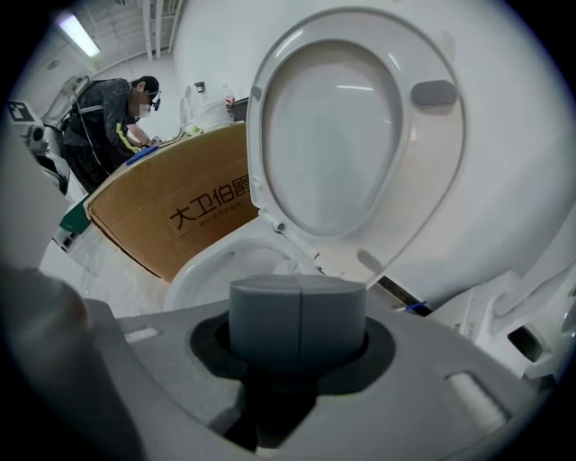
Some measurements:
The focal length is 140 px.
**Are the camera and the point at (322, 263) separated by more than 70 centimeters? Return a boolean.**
False

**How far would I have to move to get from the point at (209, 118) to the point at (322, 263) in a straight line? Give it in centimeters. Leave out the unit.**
57.6

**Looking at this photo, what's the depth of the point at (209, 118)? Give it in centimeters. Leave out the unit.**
35.5

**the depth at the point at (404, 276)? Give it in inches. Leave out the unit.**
19.2

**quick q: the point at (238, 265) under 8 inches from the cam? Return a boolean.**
False

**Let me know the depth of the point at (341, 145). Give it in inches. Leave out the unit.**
6.0

